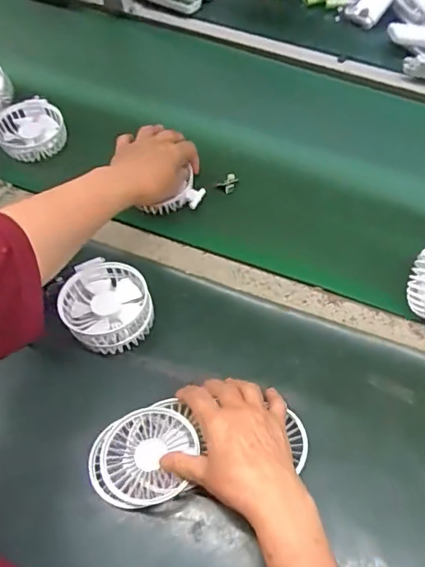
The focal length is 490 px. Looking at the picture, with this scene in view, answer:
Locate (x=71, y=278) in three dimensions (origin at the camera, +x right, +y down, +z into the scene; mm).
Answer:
(-146, 0, 539)

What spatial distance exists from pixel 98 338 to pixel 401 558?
361 mm

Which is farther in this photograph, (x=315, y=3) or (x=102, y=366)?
(x=315, y=3)

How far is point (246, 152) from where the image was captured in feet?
2.27

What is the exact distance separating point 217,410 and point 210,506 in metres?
0.11

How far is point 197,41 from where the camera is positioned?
846 mm

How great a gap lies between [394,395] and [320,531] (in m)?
0.19

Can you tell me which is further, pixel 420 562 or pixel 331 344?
pixel 331 344

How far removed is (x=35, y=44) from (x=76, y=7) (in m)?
0.10

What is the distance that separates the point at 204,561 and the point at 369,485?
0.566 ft

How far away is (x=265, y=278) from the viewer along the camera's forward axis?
577 millimetres

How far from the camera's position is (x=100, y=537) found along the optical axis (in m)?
0.44

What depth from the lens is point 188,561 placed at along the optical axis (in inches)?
16.75

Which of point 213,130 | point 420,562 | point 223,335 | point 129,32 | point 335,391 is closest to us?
point 420,562

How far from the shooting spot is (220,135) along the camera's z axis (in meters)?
0.72

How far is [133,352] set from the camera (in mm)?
547

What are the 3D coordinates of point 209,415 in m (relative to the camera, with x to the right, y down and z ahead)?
(-0.002, 0.114, 0.404)

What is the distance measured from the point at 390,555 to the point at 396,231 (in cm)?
39.8

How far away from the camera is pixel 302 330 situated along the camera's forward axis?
20.34 inches

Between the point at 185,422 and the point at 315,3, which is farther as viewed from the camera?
the point at 315,3

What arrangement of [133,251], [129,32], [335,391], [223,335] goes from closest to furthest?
[335,391] < [223,335] < [133,251] < [129,32]

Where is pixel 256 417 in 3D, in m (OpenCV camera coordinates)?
(0.039, 0.120, 0.416)

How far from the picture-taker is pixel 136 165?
55.5 centimetres
